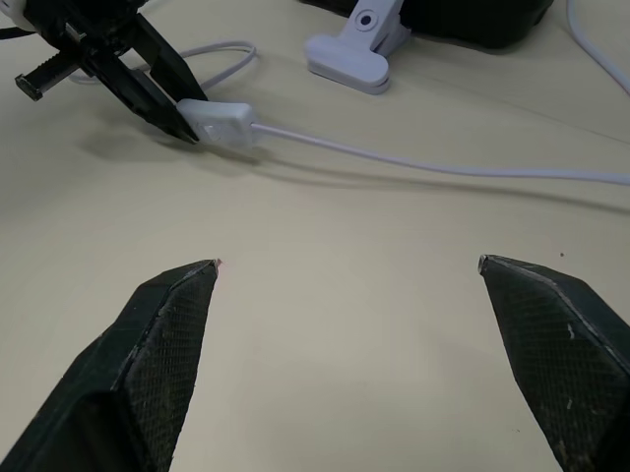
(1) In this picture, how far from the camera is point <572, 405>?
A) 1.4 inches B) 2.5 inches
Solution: B)
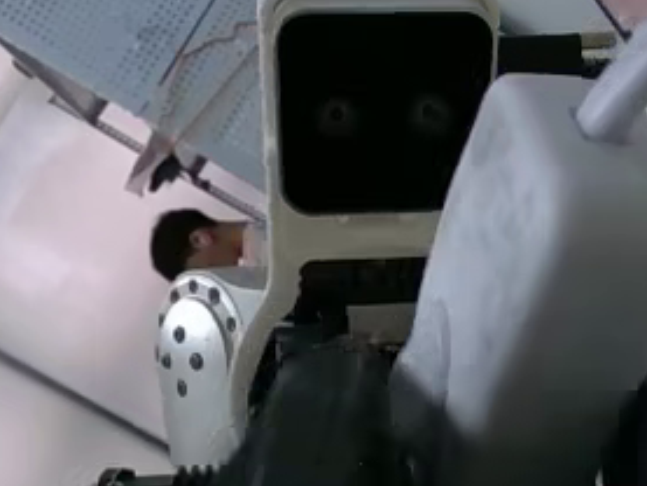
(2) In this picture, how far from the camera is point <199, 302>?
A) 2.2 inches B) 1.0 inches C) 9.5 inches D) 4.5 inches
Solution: C)
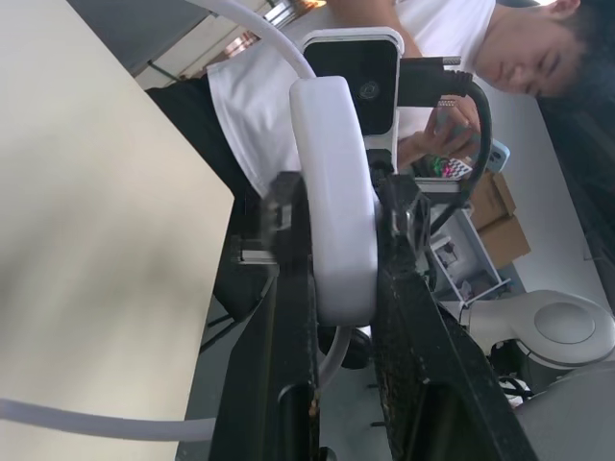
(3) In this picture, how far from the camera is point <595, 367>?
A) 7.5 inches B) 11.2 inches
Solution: B)
